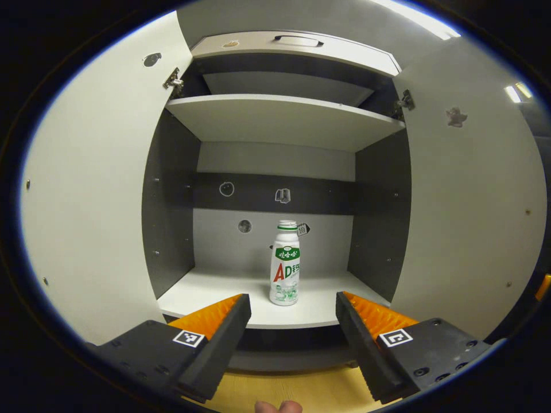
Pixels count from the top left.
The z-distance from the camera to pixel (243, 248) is 563 mm.
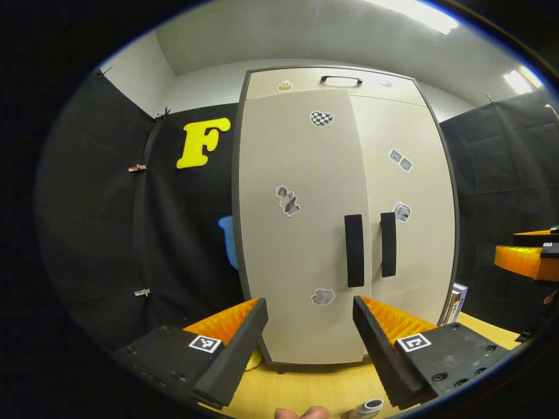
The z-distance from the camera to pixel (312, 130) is 352 mm.
